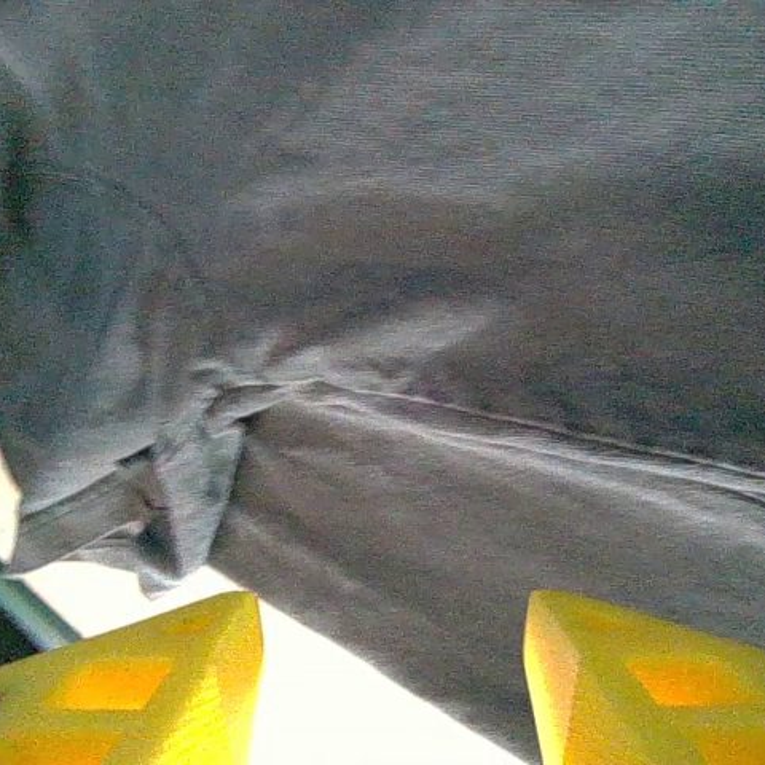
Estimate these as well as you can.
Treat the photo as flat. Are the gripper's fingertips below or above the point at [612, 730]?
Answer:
above
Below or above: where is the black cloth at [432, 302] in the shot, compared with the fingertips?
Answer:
above
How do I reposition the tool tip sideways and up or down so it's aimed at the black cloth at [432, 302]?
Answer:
right 1.2 cm, then up 1.4 cm
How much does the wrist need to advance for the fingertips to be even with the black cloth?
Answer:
10.6 cm
